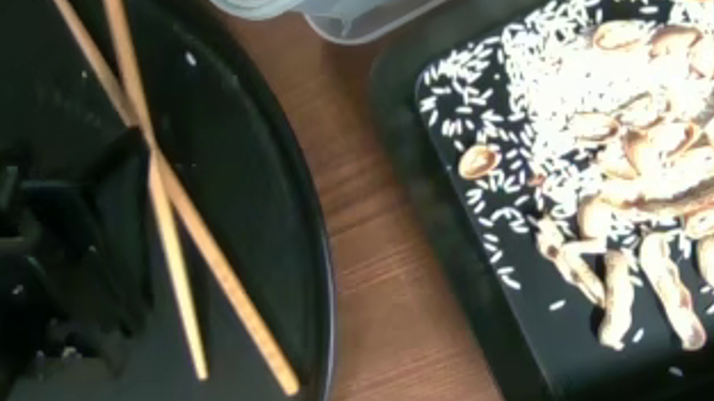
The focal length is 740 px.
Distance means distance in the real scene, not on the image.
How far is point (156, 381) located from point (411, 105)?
7.50 inches

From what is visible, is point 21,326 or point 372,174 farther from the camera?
point 372,174

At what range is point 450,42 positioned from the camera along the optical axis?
312mm

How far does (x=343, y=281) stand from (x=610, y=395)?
0.13 m

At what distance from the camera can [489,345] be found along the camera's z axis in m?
0.31

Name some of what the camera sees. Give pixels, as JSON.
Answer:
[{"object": "crossed chopsticks", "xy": [147, 135]}]

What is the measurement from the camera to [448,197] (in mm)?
321

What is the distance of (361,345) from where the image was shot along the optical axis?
0.34 metres

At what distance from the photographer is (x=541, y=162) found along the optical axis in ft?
1.00

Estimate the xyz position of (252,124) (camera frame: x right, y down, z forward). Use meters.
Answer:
(-0.048, -0.035, 0.344)

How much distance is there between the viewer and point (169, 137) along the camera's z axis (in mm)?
360

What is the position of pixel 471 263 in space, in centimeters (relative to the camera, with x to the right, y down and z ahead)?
(5.0, 2.7, 31.9)

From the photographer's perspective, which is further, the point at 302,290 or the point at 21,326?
the point at 302,290

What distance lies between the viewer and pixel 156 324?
0.38 metres

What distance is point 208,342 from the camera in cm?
36.6

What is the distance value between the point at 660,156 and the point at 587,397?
0.11 metres

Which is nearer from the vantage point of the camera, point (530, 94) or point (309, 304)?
point (530, 94)

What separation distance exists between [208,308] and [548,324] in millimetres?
162
